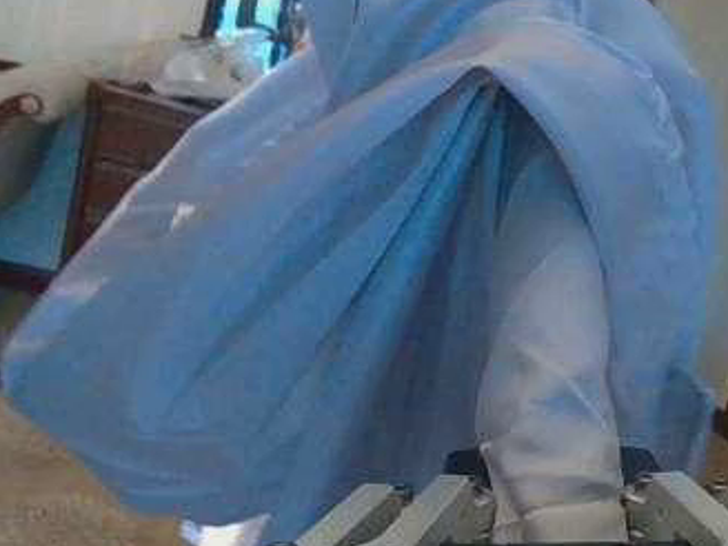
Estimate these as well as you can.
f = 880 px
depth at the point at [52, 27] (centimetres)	312
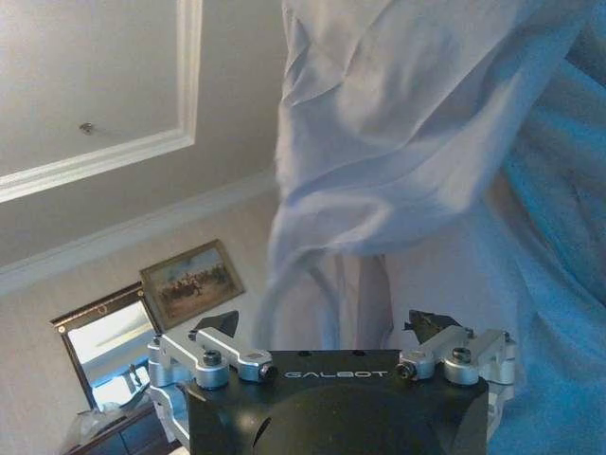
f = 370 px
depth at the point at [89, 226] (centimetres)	329
